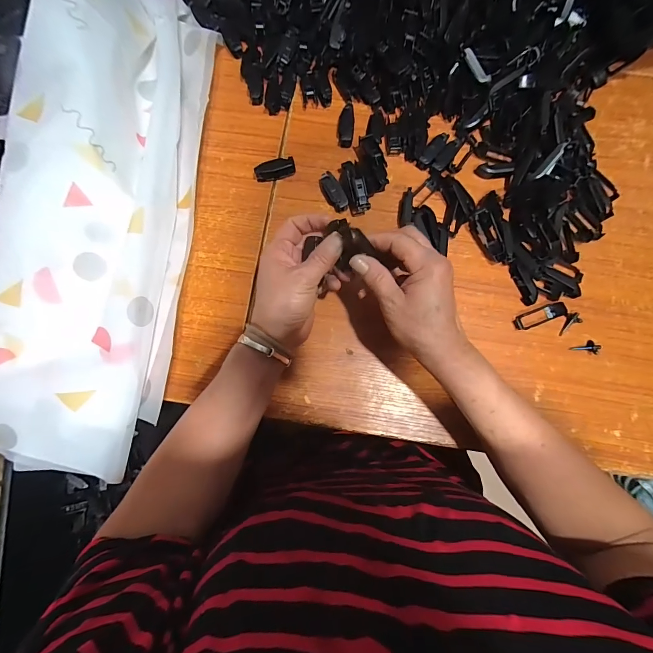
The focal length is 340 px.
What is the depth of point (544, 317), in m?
0.381
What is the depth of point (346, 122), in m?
0.413
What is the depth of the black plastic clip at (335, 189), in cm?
40.8
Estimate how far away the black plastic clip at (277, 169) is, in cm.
41.5
